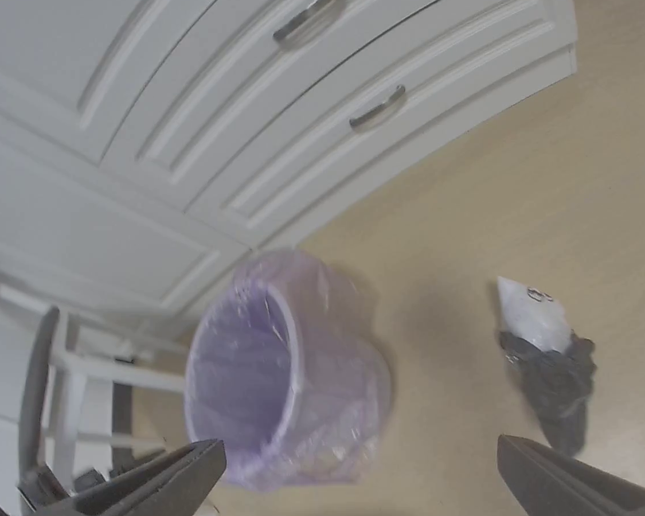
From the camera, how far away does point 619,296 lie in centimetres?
27.0

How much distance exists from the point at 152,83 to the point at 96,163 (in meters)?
0.18

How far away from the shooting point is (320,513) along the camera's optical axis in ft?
1.34

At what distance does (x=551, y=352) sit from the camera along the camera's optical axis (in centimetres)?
23.8

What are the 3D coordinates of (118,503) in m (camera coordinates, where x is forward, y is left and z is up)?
(0.043, 0.045, -0.049)

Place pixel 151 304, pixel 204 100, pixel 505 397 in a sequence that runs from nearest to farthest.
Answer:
pixel 505 397 < pixel 204 100 < pixel 151 304

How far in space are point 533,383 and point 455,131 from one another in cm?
47.6

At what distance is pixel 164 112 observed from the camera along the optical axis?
41.2 centimetres

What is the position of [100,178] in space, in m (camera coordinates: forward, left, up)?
(0.463, 0.395, 0.150)

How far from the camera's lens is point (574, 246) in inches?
13.18

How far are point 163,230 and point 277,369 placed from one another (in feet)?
1.24

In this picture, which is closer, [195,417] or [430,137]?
[195,417]

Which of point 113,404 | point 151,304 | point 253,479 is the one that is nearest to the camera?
point 253,479

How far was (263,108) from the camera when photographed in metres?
0.44

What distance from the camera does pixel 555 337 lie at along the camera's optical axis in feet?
0.86

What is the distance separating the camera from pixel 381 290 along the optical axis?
1.706 ft

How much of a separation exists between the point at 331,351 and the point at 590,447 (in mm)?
341

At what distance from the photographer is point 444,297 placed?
0.44 m

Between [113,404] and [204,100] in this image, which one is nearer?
[204,100]

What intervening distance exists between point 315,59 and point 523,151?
37.5 centimetres

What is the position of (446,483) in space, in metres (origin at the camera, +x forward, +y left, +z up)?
(0.315, -0.166, -0.308)

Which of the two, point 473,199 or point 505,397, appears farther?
point 473,199

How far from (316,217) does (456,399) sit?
0.46 meters
